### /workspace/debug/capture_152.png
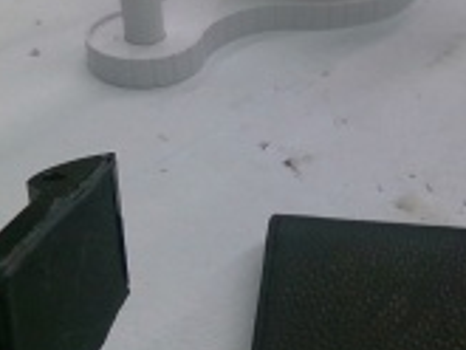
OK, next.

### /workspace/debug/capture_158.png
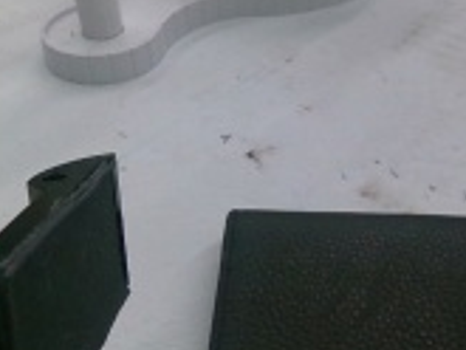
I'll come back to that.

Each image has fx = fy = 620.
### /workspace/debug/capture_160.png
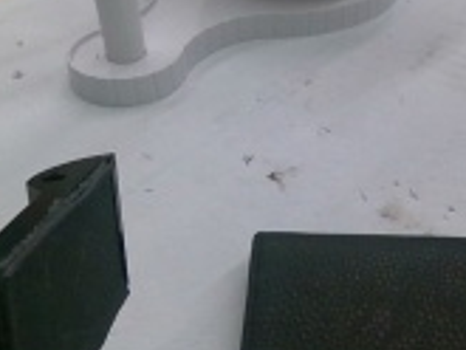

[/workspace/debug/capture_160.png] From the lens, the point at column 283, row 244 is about 20.9 cm away.
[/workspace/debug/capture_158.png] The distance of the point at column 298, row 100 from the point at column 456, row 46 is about 10.0 cm.
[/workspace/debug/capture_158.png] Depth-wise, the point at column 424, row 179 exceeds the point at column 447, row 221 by 4.2 cm.
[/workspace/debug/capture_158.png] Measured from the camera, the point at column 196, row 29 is 33.6 cm away.
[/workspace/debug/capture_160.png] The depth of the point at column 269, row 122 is 29.2 cm.
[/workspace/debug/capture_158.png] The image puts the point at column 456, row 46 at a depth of 31.7 cm.
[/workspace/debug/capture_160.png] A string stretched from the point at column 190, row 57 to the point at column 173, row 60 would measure 1.7 cm.
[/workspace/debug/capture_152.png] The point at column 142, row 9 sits 30.2 cm from the camera.
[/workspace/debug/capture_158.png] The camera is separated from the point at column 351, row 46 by 32.0 cm.
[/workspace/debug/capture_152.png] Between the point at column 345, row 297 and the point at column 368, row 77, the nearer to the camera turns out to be the point at column 345, row 297.
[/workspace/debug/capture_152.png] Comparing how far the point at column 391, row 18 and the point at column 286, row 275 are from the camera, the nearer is the point at column 286, row 275.
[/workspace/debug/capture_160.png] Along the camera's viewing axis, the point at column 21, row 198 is 26.0 cm out.
